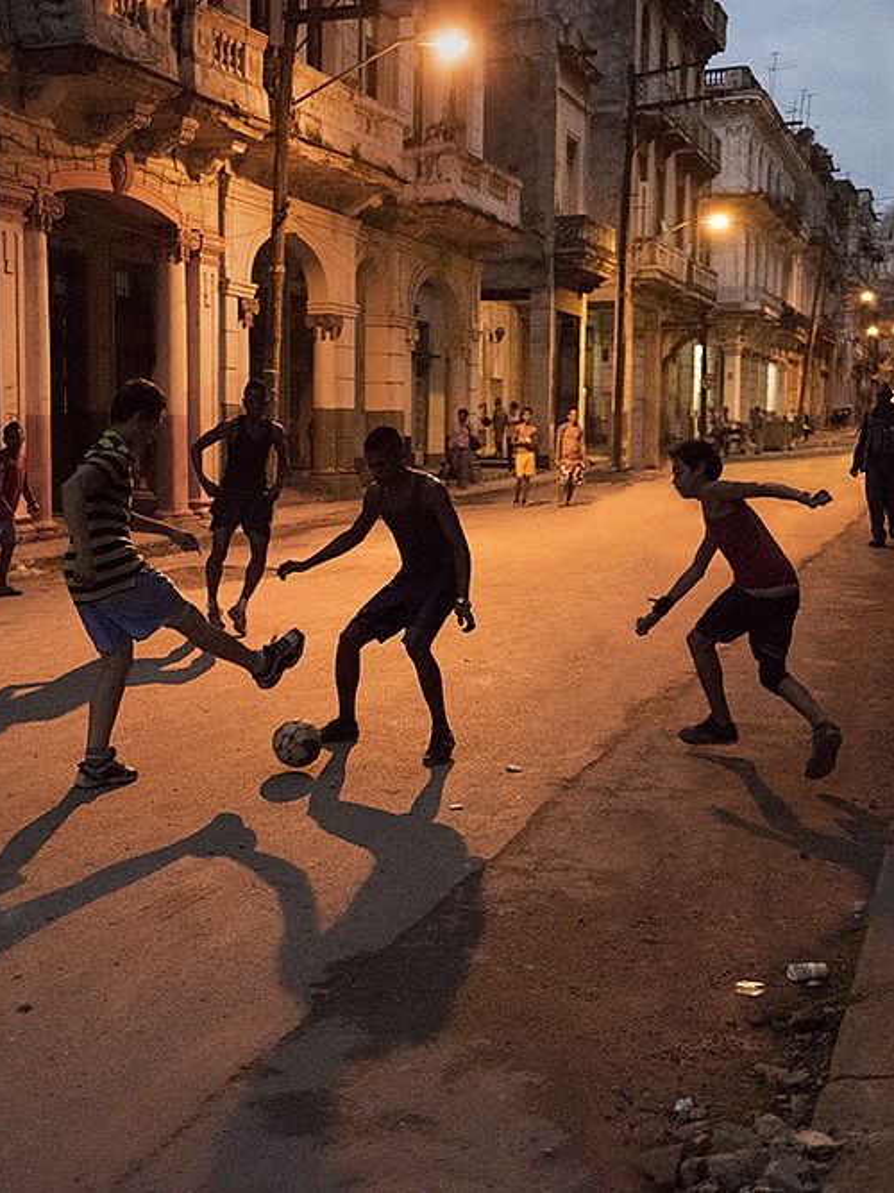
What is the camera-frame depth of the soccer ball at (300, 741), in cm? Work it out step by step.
Edge pixels: (271, 744), (323, 744)
Real span across the view ≈ 23.8 cm
Apparent span = 323 - 271 = 52 px
Focal length ≈ 1440 px
Depth = focal length * real span / apparent span = 1440 * 23.8 / 52 = 659.1 cm
